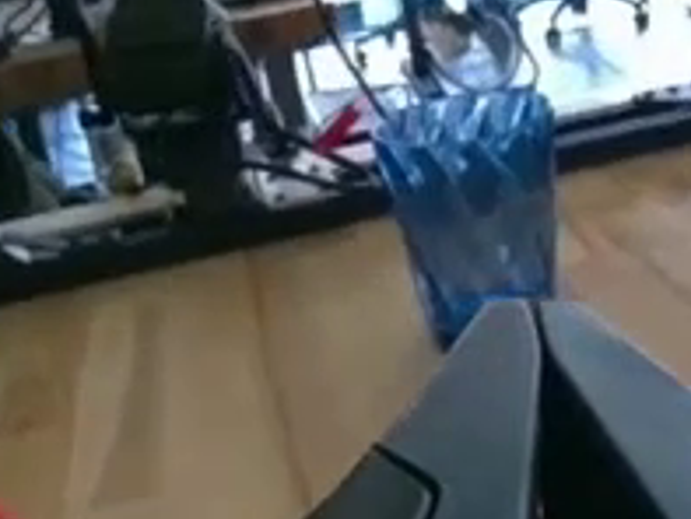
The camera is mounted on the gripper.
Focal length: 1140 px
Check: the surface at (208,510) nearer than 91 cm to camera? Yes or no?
Yes.

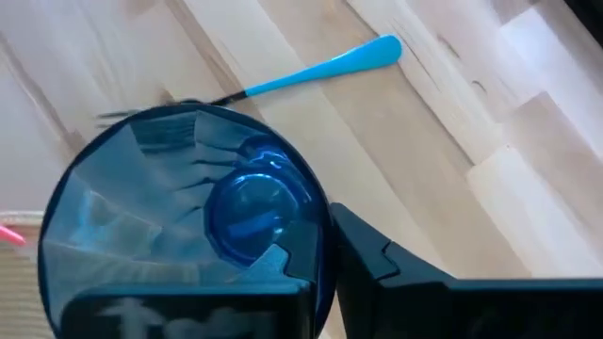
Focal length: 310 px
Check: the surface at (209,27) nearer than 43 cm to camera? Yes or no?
Yes.

